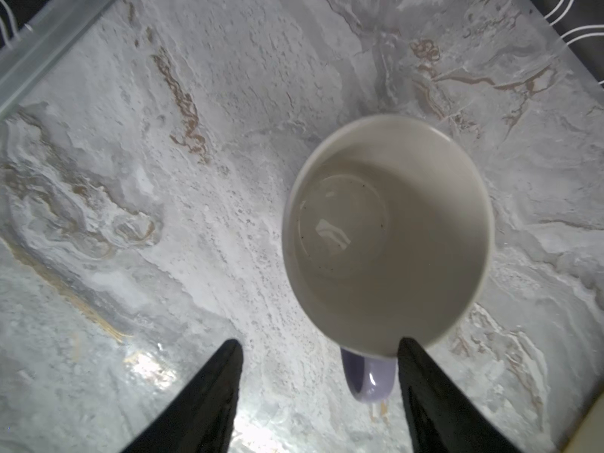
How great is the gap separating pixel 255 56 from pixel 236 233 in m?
0.12

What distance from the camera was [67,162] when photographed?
6.53 inches

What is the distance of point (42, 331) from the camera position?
169 mm

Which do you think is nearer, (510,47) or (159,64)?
(159,64)

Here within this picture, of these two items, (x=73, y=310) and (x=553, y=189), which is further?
(x=553, y=189)

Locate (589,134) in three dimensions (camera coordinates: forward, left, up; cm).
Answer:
(19.8, -25.1, 7.4)

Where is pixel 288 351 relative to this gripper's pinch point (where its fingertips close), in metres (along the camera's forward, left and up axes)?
(0.087, 0.015, -0.035)

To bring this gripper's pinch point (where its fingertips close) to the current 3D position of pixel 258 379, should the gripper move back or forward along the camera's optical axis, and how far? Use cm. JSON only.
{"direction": "forward", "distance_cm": 8.6}

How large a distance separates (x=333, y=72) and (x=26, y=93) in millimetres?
192

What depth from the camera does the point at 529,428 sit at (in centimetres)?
20.4

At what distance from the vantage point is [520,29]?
0.19 meters

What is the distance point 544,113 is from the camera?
193 mm

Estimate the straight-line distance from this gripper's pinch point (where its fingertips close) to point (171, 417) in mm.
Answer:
47

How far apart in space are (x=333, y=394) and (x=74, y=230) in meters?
0.20

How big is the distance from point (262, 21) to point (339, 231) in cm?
14.5

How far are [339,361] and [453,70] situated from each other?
0.22 m

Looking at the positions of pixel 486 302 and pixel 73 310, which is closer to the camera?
pixel 73 310

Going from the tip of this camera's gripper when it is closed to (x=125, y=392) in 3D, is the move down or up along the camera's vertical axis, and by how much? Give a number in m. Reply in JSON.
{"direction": "down", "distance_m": 0.052}

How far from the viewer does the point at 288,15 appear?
172 mm

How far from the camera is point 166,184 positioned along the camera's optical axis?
17.1cm

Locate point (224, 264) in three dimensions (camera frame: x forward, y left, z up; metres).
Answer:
(0.177, 0.051, -0.023)

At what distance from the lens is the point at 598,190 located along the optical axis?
20.1cm

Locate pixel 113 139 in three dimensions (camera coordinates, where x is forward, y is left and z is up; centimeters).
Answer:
(16.7, 11.9, 5.2)

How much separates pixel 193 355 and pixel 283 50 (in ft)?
0.67

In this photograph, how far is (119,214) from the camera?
0.17 meters
